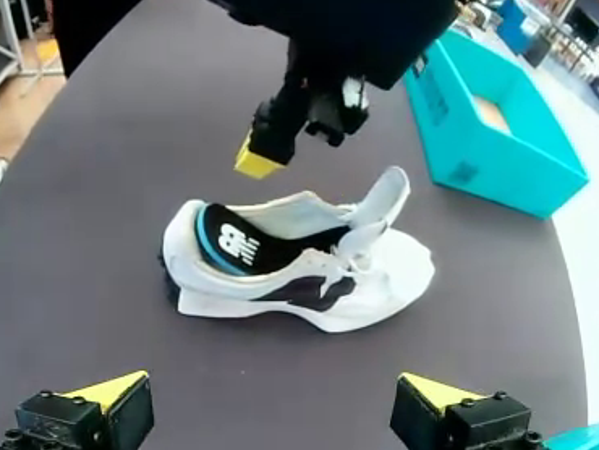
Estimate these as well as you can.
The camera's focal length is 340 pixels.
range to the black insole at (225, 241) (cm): 27.6
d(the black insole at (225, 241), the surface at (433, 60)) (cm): 52.3
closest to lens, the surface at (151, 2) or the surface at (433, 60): surface at (433, 60)
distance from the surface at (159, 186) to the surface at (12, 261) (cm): 21.2
